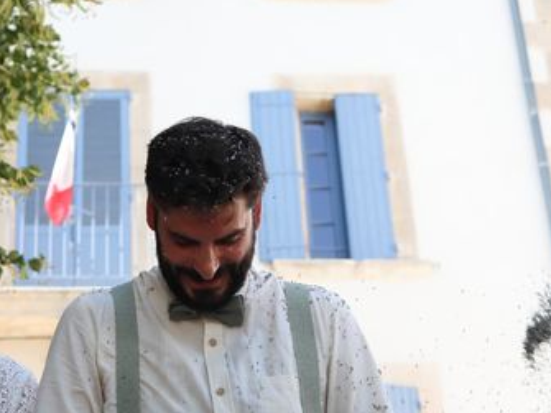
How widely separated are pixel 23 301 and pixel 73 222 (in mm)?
1122

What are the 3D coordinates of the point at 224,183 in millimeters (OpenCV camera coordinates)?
(-102, -46, 2307)

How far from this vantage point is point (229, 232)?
2.34m

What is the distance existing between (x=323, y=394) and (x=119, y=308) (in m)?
0.46

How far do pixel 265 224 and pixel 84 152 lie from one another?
6.68 feet

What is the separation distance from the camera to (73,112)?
10.00 metres

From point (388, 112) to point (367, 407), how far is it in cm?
999

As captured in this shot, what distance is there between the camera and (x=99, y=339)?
238 centimetres

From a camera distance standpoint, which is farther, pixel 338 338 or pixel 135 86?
pixel 135 86

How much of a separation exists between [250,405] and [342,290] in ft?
29.5

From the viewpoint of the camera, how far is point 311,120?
12461 mm

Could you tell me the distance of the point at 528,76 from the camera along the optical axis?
12449 mm

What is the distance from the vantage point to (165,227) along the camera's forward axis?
2.37m

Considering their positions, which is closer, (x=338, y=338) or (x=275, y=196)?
(x=338, y=338)

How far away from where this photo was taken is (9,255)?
6731mm

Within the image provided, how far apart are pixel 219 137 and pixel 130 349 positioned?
0.48 meters

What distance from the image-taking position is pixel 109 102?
11895 millimetres

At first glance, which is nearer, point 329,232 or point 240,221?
point 240,221

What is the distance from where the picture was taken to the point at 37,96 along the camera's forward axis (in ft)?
24.6

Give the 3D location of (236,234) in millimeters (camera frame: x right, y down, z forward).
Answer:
(-81, 57, 2357)

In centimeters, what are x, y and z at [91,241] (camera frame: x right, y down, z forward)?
(-181, 34, 1127)

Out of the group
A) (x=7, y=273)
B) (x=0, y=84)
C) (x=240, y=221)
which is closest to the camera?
(x=240, y=221)

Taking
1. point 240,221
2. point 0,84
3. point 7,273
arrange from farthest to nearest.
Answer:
point 7,273 → point 0,84 → point 240,221
